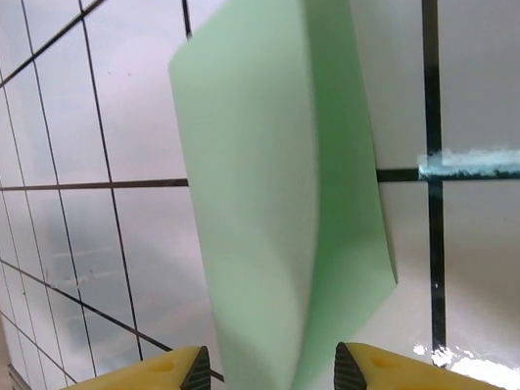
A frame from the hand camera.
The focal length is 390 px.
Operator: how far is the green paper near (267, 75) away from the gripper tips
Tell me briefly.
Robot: 9.5 centimeters.
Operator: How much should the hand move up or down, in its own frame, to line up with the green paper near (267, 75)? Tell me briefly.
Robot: It's 5.8 centimeters up in the gripper's frame.
